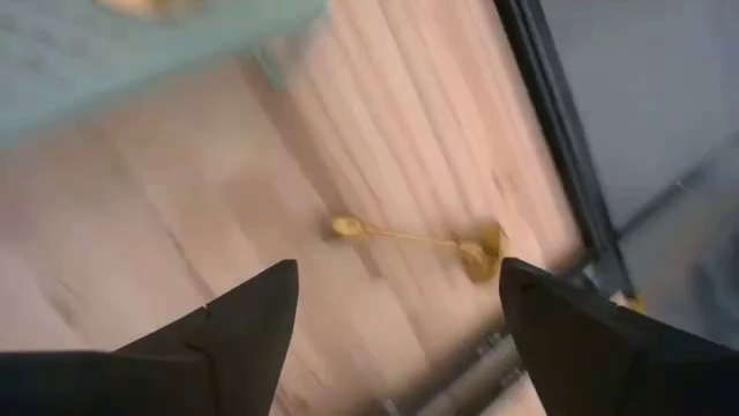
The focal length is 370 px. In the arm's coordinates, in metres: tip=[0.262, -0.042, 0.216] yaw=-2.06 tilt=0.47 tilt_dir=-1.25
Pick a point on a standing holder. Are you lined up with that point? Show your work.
Standing holder: at (482, 259)
Spot straight below the gripper: (292, 224)
Offset right in the image ≈ 0.198 m
Offset up in the image ≈ -0.041 m
Image right, in the arm's axes = (cos(yaw), sin(yaw)) = (cos(-2.06), sin(-2.06)) = (-0.470, -0.883)
Image up, in the arm's axes = (-sin(yaw), cos(yaw)) = (0.883, -0.470)
Move = offset right * image right + offset up * image up = 0.198 * (-0.470, -0.883) + (-0.041) * (0.883, -0.470) = (-0.129, -0.156) m
New position = tip + move = (0.262, -0.042) + (-0.129, -0.156) = (0.133, -0.198) m
Distance to move = sqrt((-0.129)^2 + (-0.156)^2) = 0.202 m
Lined up (within 0.02 m)? 0.202 >= 0.02, so no
